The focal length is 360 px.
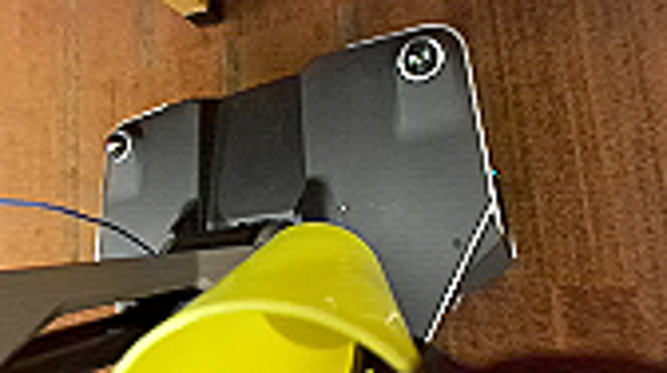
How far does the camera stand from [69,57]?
1165 mm

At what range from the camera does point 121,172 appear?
642mm

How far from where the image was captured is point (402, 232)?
1.395 ft

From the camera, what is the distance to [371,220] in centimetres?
44.2

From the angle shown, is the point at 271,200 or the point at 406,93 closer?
the point at 406,93

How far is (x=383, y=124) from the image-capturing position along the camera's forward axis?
0.460 metres

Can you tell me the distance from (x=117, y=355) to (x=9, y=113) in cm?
147.0

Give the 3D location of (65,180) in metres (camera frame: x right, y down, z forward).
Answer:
(-0.846, -0.020, 1.131)

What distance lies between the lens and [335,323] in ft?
0.283

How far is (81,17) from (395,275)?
4.350ft

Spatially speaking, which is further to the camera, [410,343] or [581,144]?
[581,144]

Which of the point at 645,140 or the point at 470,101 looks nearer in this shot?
the point at 470,101

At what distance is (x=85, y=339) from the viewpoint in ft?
0.846

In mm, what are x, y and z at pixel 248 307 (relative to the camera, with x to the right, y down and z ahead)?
(-22, 31, 92)

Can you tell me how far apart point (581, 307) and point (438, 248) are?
15.18 inches

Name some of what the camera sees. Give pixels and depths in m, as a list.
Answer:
- round yellow vessel [287, 307]: 0.089 m

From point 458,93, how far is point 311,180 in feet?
0.702

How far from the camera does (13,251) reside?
121.3cm
